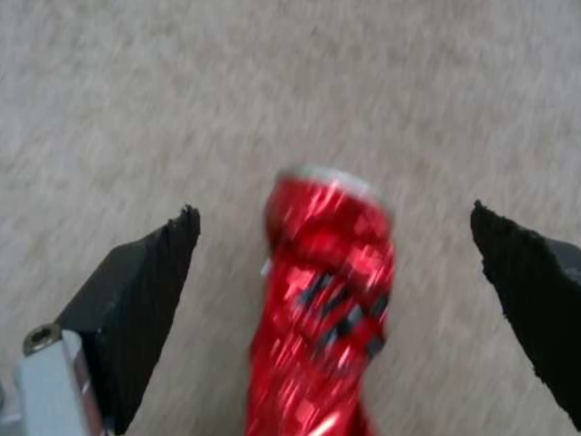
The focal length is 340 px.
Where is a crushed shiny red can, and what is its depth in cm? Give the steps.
Pixel: (324, 304)
Edge pixels: (264, 301), (387, 314)
Span in pixels = √((387 − 264)² + (314 − 301)²) = 124 px
Real span ≈ 4.6 cm
Depth = focal length × real span ÷ span in pixels = 340 × 4.6 ÷ 124 = 12.6 cm
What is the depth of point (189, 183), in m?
0.176
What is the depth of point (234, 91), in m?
0.207
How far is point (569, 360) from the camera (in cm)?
8.4
